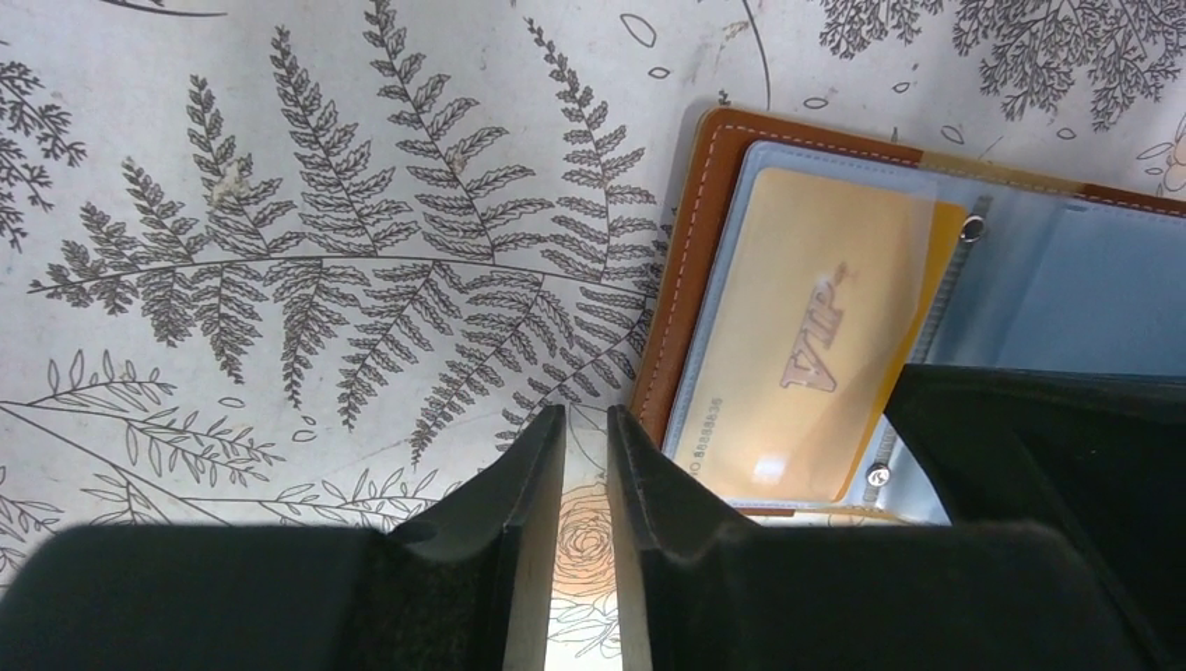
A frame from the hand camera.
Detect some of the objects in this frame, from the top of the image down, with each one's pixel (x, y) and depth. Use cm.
- brown leather wallet: [725, 136], 12.7 cm
- beige plastic card: [831, 284], 14.0 cm

